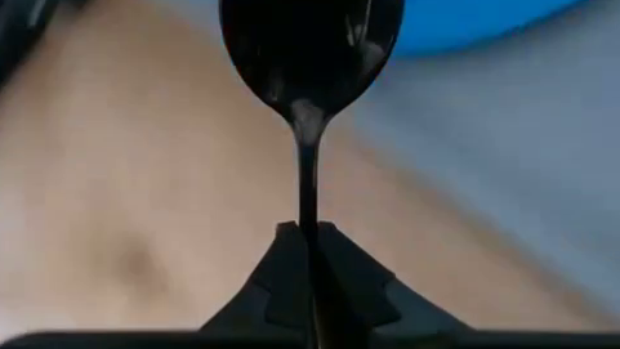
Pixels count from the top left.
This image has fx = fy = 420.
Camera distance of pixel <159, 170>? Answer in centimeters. About 23 cm.
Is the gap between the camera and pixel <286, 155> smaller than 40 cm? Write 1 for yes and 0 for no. 1
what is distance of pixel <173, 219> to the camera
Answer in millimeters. Looks like 219 mm.
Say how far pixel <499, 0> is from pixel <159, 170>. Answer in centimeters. Estimated: 18 cm.
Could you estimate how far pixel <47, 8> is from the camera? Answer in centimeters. It's about 27 cm away.
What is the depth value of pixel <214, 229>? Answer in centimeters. About 21 cm.
